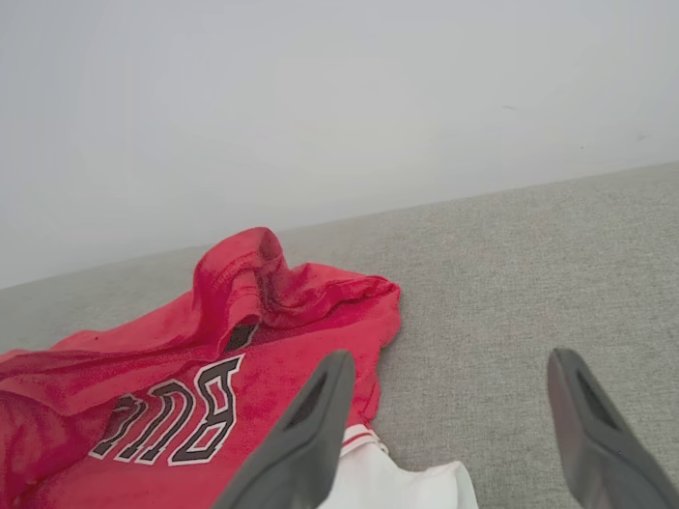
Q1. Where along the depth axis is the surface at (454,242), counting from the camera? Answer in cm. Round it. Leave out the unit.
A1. 36

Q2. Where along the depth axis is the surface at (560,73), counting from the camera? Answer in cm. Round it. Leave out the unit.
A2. 50

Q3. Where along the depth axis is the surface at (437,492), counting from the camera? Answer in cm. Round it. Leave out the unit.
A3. 19

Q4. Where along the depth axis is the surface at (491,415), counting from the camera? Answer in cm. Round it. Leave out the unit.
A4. 23

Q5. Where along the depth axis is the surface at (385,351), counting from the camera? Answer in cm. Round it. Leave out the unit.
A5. 29

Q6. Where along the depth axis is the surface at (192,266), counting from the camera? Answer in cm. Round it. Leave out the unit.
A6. 48

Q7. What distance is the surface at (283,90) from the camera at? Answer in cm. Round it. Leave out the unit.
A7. 58

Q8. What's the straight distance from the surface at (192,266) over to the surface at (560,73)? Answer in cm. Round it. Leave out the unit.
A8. 43

